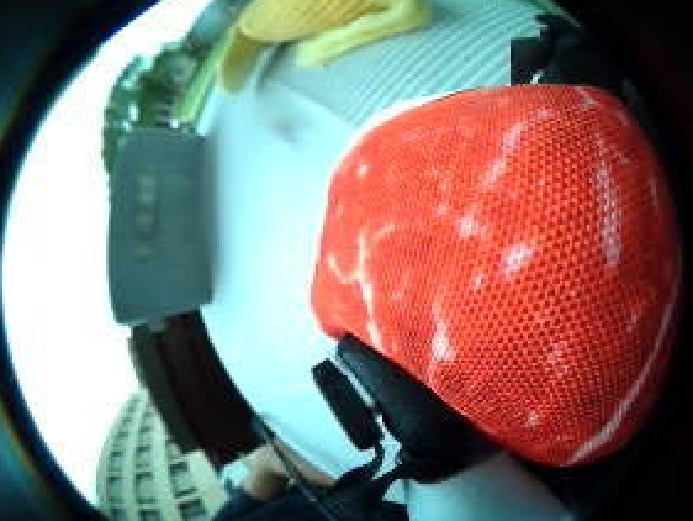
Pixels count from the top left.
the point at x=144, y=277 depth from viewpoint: 16.3 centimetres
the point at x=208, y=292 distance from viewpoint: 22.2 centimetres
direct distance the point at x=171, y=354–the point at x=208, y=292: 102.0 centimetres
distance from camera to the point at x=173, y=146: 18.8 centimetres
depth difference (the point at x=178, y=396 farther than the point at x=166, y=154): 47.2 centimetres
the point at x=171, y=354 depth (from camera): 71.0 centimetres
